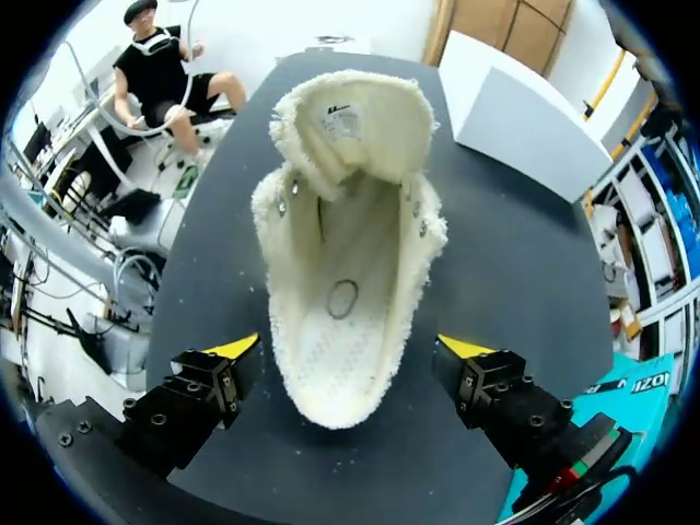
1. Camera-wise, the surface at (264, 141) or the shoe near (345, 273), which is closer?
the shoe near (345, 273)
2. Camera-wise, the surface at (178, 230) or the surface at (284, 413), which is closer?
the surface at (284, 413)
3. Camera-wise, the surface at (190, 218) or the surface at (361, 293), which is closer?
the surface at (361, 293)
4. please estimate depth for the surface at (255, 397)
5.8 in
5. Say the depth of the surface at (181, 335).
6.3 in
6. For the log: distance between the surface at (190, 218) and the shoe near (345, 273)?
7.1 in
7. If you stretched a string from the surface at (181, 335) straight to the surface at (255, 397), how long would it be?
3.5 in
